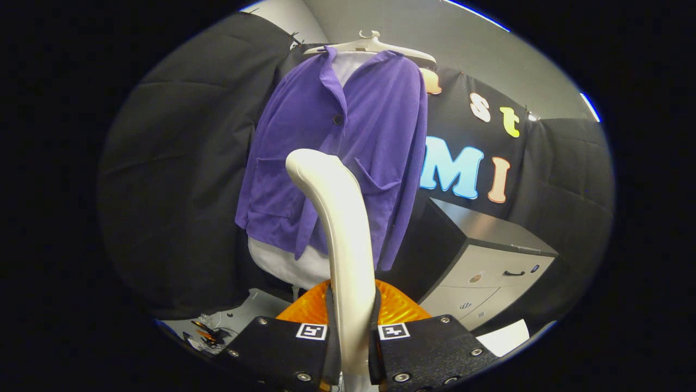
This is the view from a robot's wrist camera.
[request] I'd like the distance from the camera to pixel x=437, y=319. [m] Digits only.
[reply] 0.062
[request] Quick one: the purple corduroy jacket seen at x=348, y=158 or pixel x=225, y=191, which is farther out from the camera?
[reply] pixel x=225, y=191
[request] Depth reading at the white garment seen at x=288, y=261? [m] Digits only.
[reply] 0.389
